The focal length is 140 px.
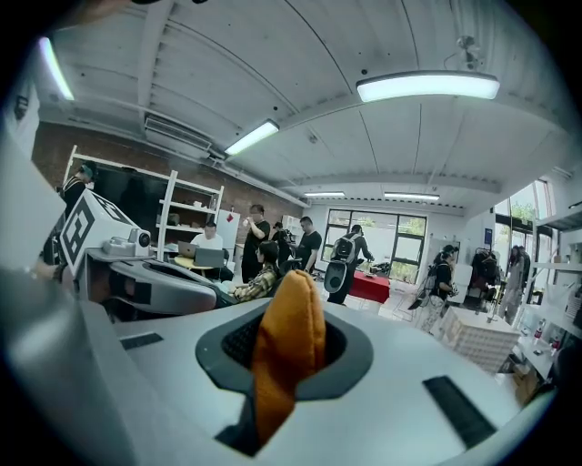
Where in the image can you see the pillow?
(287, 351)

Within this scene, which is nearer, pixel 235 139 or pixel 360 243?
pixel 360 243

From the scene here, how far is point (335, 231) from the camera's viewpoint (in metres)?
4.83

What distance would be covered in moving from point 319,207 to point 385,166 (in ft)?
9.94

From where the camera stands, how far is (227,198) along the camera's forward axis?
332.7 centimetres

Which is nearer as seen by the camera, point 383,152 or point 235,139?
point 383,152

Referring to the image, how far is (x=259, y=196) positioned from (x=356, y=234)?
306.5cm

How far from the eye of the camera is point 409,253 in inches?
137.25

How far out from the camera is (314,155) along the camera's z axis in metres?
2.46

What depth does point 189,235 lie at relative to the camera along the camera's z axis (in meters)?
2.61

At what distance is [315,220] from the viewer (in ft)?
16.89

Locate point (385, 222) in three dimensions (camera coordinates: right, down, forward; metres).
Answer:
(3.090, -0.204, 4.034)

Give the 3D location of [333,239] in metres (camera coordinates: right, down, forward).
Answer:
(1.493, 0.403, 4.822)

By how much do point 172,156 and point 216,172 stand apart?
1.11 meters

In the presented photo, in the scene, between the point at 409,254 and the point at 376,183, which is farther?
the point at 409,254

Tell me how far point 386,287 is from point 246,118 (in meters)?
3.27

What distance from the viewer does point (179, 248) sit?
57.41 inches

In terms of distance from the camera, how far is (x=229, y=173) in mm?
3010
